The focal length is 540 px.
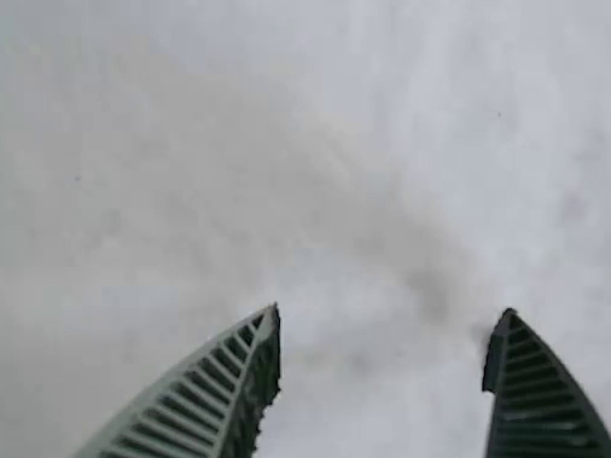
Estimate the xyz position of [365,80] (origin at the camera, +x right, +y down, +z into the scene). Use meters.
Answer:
(0.013, -0.034, 0.123)

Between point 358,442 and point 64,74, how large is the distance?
11.6 cm

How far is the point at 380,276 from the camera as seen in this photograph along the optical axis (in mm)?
133

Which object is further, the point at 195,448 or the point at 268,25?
the point at 268,25

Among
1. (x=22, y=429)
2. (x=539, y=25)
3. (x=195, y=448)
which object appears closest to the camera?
(x=195, y=448)

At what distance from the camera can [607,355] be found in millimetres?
133

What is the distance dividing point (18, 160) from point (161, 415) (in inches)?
3.08

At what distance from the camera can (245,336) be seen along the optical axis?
0.111m

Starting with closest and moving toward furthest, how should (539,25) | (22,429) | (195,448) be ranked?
(195,448) → (539,25) → (22,429)

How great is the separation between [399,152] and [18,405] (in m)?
0.119

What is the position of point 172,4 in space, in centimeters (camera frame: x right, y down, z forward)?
(-3.0, -5.0, 12.2)

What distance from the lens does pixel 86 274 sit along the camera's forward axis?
0.137 metres

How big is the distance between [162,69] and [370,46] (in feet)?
0.155

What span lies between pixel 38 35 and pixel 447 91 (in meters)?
0.094

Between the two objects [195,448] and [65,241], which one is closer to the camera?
[195,448]

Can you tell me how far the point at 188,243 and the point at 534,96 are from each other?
8.7 cm

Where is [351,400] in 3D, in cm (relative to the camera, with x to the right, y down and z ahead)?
(1.2, 4.4, 14.1)

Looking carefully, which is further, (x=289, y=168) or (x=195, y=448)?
(x=289, y=168)

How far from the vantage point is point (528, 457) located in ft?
0.276

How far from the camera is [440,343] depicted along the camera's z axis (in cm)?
13.6

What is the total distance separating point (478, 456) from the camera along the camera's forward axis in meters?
0.141

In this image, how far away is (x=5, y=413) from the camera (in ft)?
0.484

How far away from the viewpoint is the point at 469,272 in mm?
131
